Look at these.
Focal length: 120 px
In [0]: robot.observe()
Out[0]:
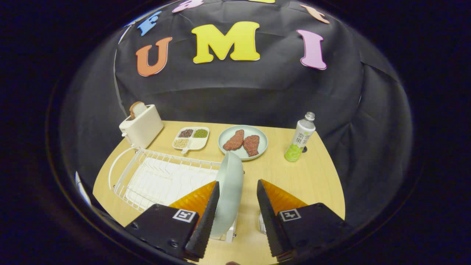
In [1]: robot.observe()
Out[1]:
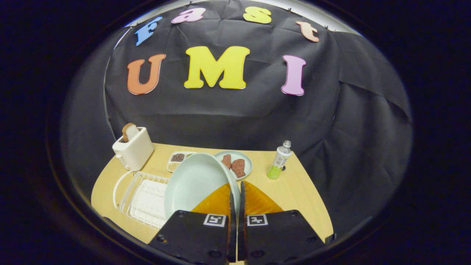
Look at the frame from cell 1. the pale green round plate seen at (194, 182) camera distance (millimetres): 204
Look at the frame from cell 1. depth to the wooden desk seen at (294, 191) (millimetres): 429
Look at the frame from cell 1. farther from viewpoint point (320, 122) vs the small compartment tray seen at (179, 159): point (320, 122)
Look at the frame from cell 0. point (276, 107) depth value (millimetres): 630
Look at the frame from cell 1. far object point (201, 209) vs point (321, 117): point (321, 117)
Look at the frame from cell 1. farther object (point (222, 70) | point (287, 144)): point (222, 70)
